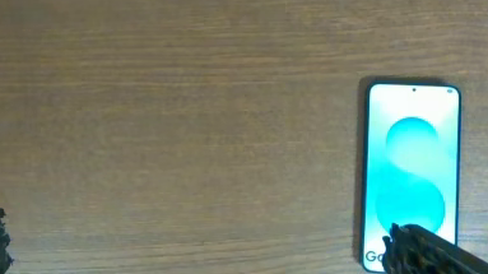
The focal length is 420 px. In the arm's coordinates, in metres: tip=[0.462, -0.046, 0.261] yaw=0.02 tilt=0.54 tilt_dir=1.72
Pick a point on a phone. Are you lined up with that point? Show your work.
Phone: pixel (412, 142)
Spot straight below the gripper: (226, 159)
Gap right in the picture ≈ 0.154 m
Gap up in the picture ≈ 0.016 m
Picture right, in the arm's axes = (cos(yaw), sin(yaw)) = (cos(0.02), sin(0.02)) = (1.000, 0.020)
Picture up, in the arm's axes = (-sin(yaw), cos(yaw)) = (-0.020, 1.000)
Move = gap right × picture right + gap up × picture up = 0.154 × (1.000, 0.020) + 0.016 × (-0.020, 1.000) = (0.154, 0.019) m
New position = tip + move = (0.462, -0.046) + (0.154, 0.019) = (0.616, -0.027) m
Distance to move = √(0.154² + 0.019²) = 0.155 m
Lined up (within 0.02 m)? 0.155 ≥ 0.02, so no
